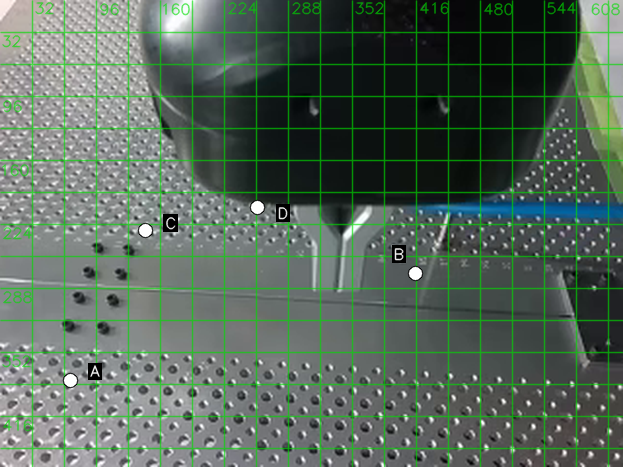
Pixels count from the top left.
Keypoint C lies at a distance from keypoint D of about 5 inches.
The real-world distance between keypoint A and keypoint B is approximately 13 inches.
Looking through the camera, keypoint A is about 19 inches away.
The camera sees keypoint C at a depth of 23 inches.
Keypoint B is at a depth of 22 inches.
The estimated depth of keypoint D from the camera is 24 inches.
